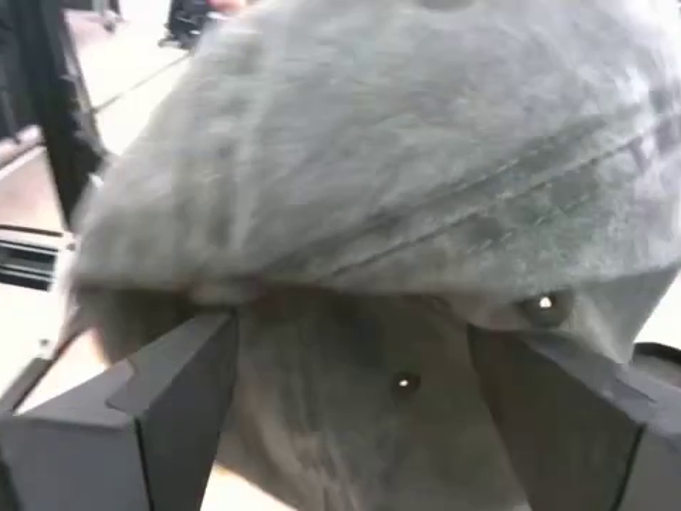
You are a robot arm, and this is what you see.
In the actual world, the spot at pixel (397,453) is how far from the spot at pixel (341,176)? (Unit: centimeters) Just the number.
7
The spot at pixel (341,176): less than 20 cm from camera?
yes
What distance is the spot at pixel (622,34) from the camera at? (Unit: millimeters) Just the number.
87
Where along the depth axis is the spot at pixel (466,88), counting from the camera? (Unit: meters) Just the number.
0.08
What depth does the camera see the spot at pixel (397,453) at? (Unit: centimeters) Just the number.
11
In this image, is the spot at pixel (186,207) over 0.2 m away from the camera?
no
